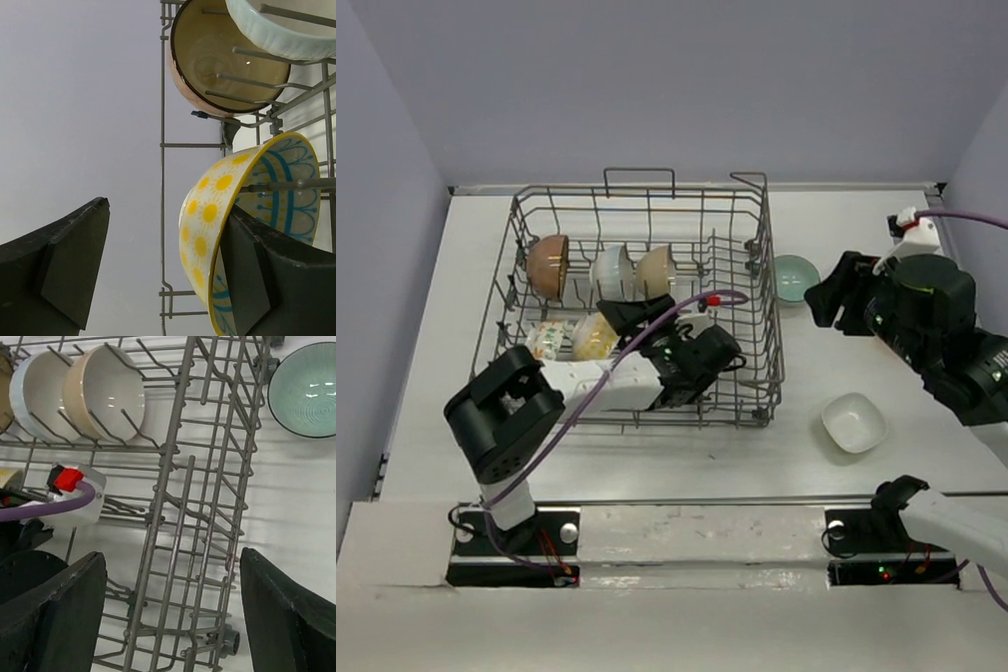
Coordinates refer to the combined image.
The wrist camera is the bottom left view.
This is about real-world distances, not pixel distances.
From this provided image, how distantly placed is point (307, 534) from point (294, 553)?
25 mm

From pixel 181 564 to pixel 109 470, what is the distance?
170 mm

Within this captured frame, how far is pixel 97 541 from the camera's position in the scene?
0.525 metres

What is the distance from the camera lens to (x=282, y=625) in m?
0.082

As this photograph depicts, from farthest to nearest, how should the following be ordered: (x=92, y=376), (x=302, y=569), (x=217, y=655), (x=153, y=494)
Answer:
(x=153, y=494)
(x=92, y=376)
(x=302, y=569)
(x=217, y=655)

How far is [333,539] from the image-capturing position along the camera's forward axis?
413 millimetres

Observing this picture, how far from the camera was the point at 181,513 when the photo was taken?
284mm

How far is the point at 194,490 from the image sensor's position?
48.4cm

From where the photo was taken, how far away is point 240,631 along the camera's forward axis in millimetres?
420

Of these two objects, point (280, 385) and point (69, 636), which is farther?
point (280, 385)

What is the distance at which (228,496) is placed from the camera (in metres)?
0.462

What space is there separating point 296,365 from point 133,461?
23.5 cm

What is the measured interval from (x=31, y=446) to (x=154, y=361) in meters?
0.220

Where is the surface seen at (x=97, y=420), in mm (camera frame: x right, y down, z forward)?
(-81, -97, 461)

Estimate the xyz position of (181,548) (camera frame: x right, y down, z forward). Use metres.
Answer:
(0.017, 0.054, 0.471)

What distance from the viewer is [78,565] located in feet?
0.417

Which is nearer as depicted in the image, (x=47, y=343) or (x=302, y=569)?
(x=302, y=569)
